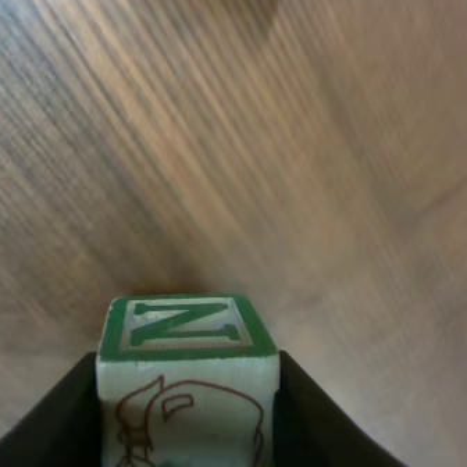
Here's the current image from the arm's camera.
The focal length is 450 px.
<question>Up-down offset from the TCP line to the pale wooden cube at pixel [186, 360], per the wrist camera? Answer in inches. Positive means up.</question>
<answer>0.7</answer>
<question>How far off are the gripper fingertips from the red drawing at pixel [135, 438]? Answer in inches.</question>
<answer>0.8</answer>
